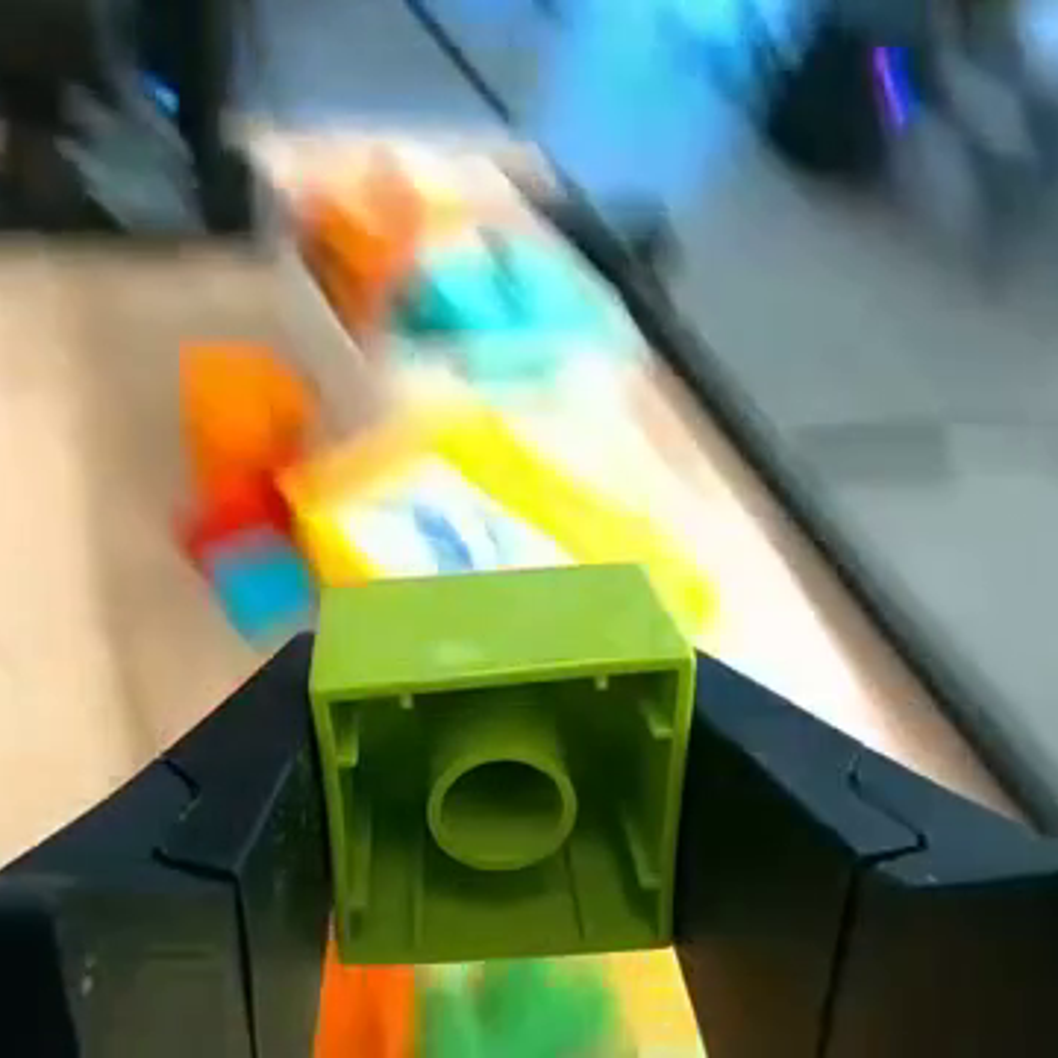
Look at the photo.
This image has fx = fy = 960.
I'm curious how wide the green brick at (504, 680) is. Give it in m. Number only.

0.032

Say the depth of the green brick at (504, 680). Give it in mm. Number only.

82

